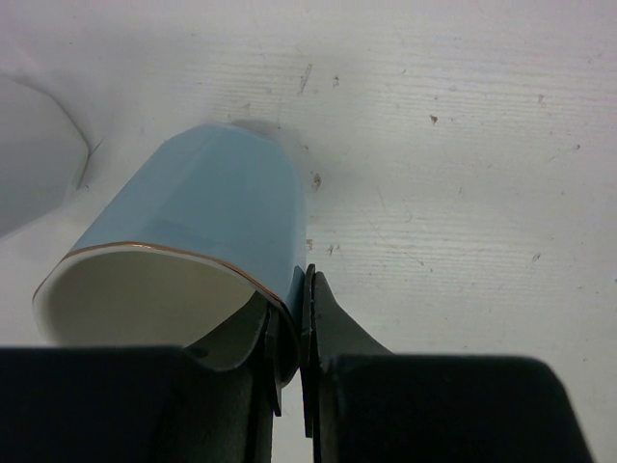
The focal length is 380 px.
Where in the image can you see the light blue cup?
(203,206)

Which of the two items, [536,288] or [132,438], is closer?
[132,438]

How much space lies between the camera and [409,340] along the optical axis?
0.244 metres

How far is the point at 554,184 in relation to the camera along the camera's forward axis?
0.659 feet

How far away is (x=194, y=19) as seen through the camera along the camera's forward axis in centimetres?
18.8

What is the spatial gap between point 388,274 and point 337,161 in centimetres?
7.5

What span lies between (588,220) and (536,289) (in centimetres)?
4.8

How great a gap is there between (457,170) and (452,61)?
55 millimetres

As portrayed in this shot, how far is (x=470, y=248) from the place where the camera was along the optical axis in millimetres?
218

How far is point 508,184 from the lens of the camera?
0.203m

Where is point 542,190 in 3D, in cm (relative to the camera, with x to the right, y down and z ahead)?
(12.4, -2.4, 20.3)

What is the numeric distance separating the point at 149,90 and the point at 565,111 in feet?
0.713

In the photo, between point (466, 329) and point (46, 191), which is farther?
point (466, 329)

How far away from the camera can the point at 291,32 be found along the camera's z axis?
186mm

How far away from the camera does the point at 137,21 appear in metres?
0.191

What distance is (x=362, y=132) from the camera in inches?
7.89

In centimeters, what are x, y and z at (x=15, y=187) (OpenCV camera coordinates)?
(-12.9, -2.0, 16.1)

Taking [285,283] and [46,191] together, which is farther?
[46,191]
